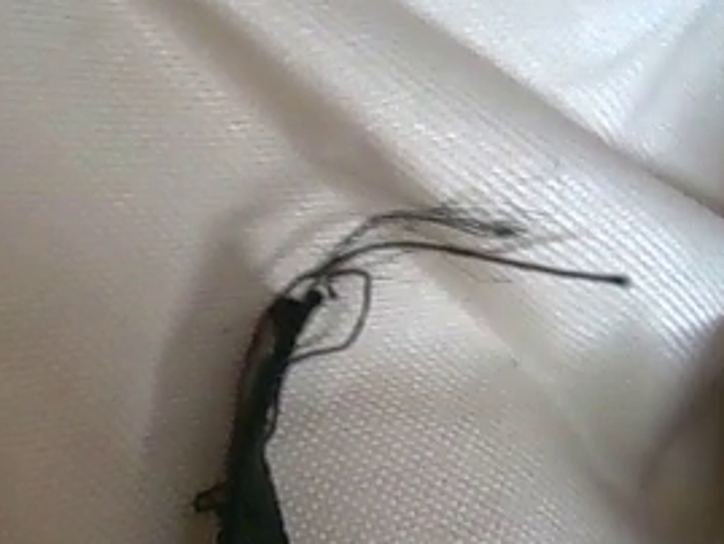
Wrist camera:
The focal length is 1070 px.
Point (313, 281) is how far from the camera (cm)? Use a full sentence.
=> From where the picture was taken, point (313, 281) is about 10 cm away.
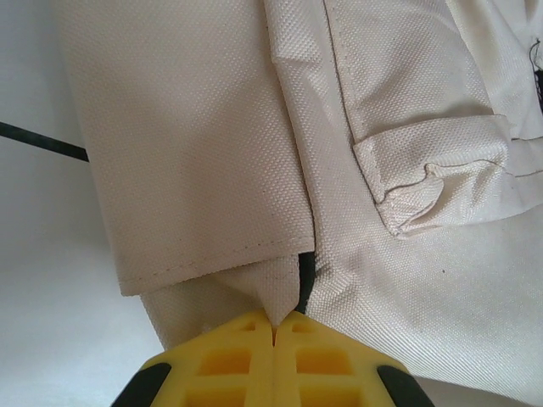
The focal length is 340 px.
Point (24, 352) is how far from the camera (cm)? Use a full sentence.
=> From where the picture was taken, point (24, 352) is about 10 cm away.
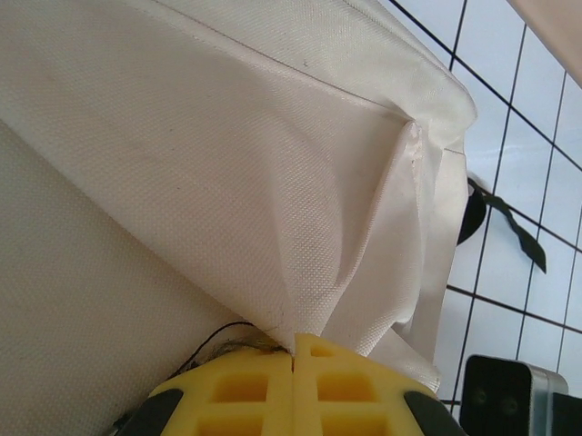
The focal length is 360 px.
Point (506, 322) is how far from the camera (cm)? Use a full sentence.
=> From where the picture was taken, point (506, 322) is about 37 cm away.
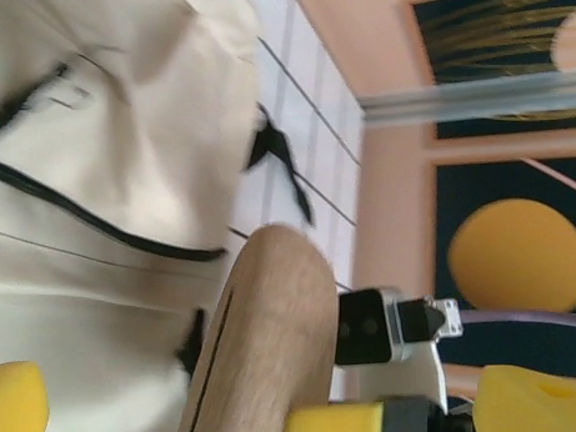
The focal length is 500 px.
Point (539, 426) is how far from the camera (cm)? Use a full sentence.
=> From where the picture was taken, point (539, 426) is about 8 cm away.
